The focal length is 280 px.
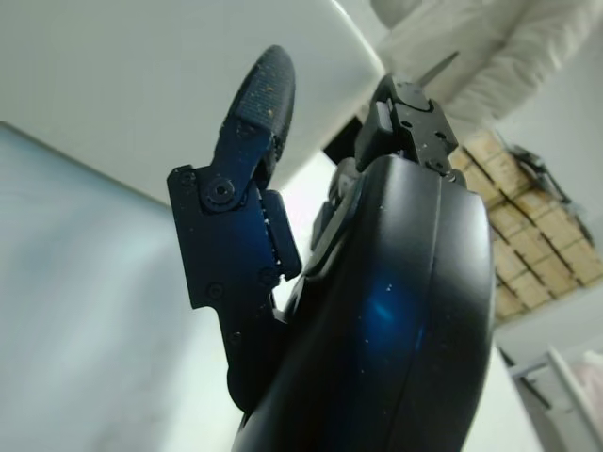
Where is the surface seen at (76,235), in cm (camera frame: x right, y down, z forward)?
(-11.1, 0.8, 14.6)

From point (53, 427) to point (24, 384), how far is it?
0.063ft

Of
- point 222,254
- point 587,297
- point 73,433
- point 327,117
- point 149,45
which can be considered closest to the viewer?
point 222,254

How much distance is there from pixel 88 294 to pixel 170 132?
0.305 feet

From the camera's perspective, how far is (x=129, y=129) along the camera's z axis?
0.511 feet

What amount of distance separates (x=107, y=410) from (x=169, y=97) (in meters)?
0.146

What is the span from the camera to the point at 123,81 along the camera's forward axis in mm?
139

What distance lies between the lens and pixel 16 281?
4.63 inches

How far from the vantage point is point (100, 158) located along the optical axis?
16.4 centimetres

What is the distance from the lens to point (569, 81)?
2412 mm

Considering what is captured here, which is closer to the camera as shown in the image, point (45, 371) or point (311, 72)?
point (45, 371)

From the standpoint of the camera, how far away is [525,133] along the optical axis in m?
2.547

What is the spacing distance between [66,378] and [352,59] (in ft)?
0.621

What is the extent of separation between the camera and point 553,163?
2671 mm

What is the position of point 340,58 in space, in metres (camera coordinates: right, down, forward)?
(0.024, -0.080, 0.139)

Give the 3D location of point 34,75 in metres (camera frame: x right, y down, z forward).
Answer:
(-0.122, -0.069, 0.131)

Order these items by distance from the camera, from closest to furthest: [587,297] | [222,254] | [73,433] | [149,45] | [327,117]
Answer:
[222,254] < [73,433] < [149,45] < [327,117] < [587,297]

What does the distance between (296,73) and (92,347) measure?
0.159 metres

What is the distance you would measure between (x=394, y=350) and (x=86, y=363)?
12.9 centimetres

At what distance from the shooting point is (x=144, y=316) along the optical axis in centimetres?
14.5

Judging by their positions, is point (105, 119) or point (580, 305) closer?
point (105, 119)

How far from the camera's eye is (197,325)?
16.2cm

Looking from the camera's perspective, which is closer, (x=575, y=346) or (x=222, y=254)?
(x=222, y=254)
